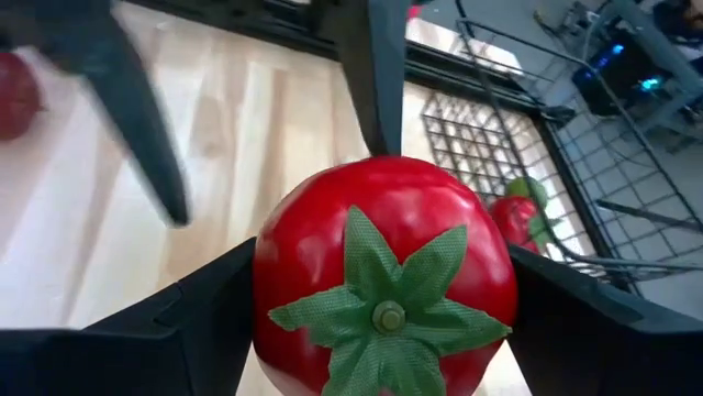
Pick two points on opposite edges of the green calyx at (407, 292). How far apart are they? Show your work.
Physical size ≈ 3.9 cm
Opposite edges: (329, 368), (466, 235)
Apparent size = √((466 − 329)² + (368 − 235)²) = 191 px
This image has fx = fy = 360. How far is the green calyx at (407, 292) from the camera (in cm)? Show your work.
Depth = focal length × physical size ÷ apparent size = 360 × 3.9 ÷ 191 = 7.4 cm
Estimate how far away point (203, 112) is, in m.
0.341
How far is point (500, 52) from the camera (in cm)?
67.3
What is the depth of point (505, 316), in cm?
8.1
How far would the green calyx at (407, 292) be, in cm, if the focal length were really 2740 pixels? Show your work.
Depth = focal length × physical size ÷ apparent size = 2740 × 3.9 ÷ 191 = 55.9 cm
